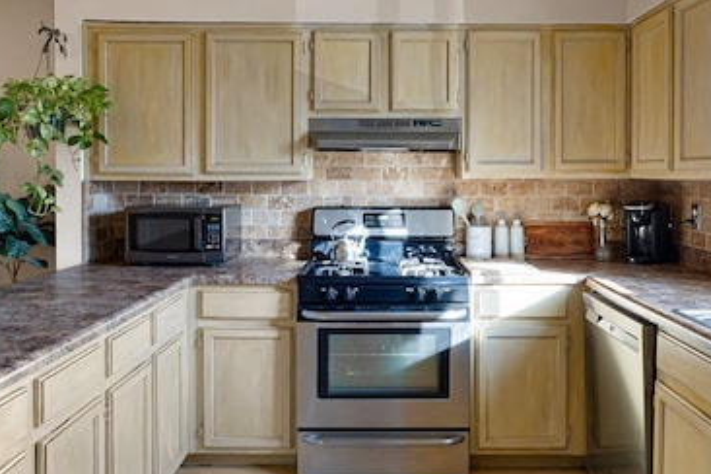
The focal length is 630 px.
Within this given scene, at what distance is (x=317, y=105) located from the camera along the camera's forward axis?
3.19 metres

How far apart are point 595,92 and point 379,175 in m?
1.22

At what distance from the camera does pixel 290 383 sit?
3.01m

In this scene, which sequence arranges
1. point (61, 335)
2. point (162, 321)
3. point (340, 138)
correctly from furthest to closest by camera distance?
point (340, 138)
point (162, 321)
point (61, 335)

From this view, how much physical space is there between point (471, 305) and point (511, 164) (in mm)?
802

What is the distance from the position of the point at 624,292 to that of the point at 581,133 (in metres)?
1.04

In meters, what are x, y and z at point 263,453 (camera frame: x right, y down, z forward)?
(-0.43, 1.01, 3.05)

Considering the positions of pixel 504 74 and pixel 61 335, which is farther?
pixel 504 74

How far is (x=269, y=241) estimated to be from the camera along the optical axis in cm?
355

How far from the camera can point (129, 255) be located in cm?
321

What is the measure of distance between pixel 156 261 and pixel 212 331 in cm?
49

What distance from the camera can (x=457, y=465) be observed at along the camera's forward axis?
2.92 meters

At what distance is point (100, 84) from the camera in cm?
312

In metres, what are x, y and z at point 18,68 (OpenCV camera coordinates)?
(-1.89, -0.95, 3.56)

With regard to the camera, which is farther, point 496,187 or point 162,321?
point 496,187

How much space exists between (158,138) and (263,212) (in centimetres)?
69

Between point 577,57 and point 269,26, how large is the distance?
160 cm

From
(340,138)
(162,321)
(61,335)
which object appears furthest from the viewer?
(340,138)

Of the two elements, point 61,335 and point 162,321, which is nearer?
point 61,335

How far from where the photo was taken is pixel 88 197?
328 cm

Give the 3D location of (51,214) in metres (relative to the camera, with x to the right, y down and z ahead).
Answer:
(-1.59, -0.13, 3.38)

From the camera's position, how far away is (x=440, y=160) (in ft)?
11.4

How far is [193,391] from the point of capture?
302cm
